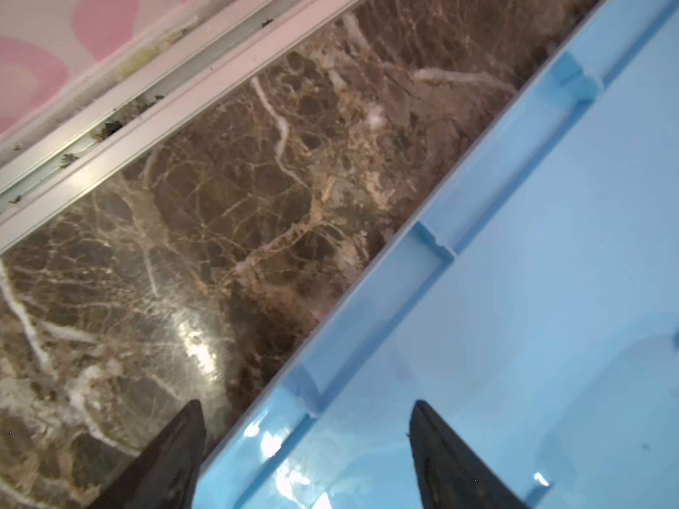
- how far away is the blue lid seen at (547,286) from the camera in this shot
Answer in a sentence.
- The depth of the blue lid seen at (547,286) is 12.0 centimetres.
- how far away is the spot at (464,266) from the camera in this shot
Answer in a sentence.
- The depth of the spot at (464,266) is 11.5 centimetres.
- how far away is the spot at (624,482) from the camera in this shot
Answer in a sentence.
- The depth of the spot at (624,482) is 13.2 centimetres.
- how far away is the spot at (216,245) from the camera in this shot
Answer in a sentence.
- The depth of the spot at (216,245) is 10.5 centimetres.
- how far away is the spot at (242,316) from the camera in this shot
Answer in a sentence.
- The depth of the spot at (242,316) is 10.9 centimetres.
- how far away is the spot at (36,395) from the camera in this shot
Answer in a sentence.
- The depth of the spot at (36,395) is 9.9 centimetres.
